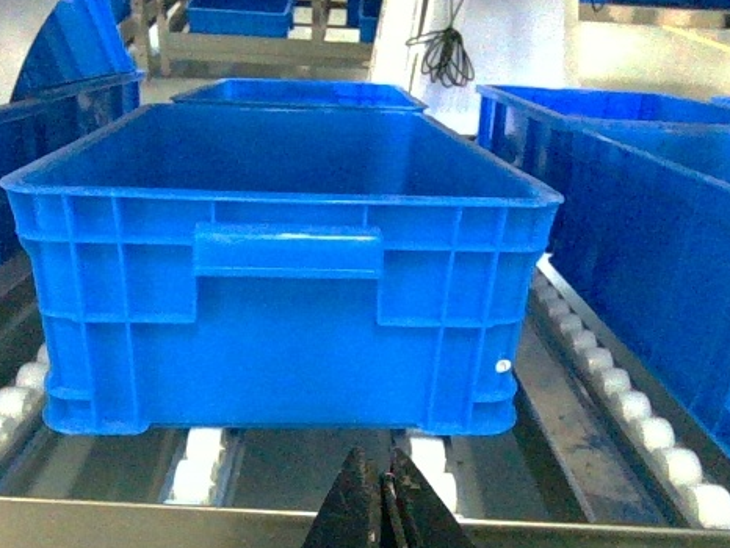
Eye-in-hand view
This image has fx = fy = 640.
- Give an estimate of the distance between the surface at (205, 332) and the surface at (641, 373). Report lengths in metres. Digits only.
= 0.409
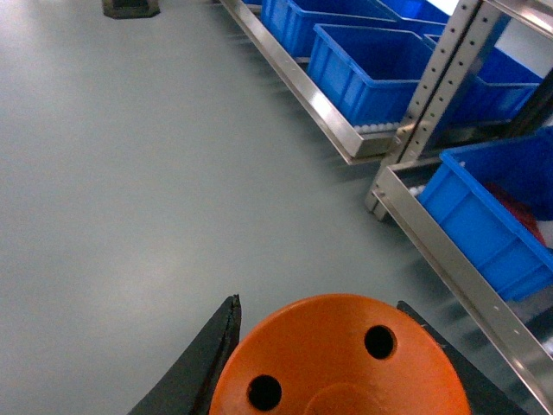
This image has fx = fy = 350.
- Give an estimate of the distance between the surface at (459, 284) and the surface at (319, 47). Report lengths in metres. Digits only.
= 0.884
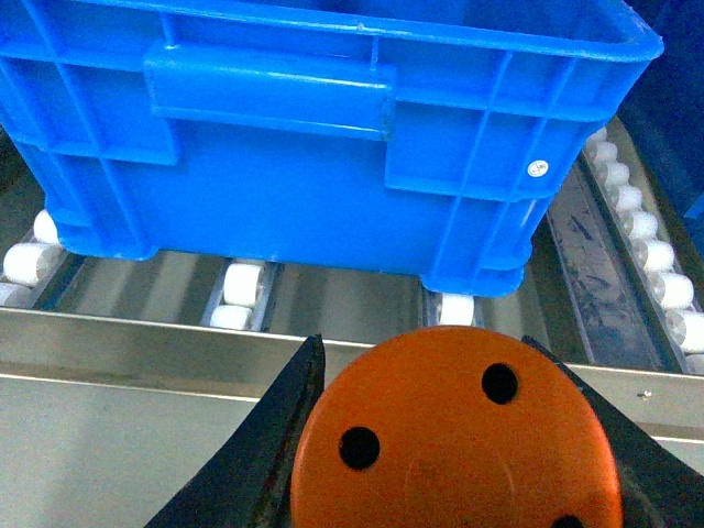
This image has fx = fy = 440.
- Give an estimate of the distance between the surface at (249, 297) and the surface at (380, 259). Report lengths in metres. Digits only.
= 0.089
